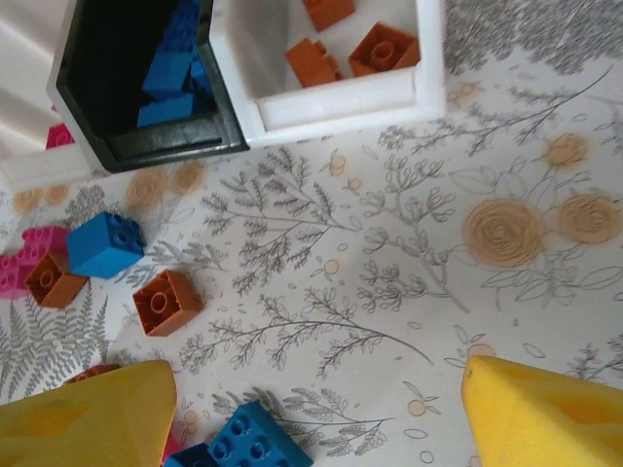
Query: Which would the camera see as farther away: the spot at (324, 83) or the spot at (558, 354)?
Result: The spot at (324, 83).
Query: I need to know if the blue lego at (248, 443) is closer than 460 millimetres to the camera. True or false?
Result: True.
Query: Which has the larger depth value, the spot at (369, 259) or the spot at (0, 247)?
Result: The spot at (0, 247).
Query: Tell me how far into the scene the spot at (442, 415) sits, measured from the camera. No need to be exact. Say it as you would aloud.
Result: One hundred ninety millimetres.
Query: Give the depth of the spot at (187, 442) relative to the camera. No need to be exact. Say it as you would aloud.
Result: Two hundred thirty-five millimetres.
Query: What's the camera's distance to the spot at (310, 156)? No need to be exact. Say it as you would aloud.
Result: Two hundred fifty-nine millimetres.
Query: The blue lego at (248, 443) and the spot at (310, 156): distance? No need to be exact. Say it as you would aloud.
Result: One hundred seventy-seven millimetres.
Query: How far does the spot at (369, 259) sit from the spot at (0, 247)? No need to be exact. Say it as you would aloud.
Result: Three hundred fifty-one millimetres.
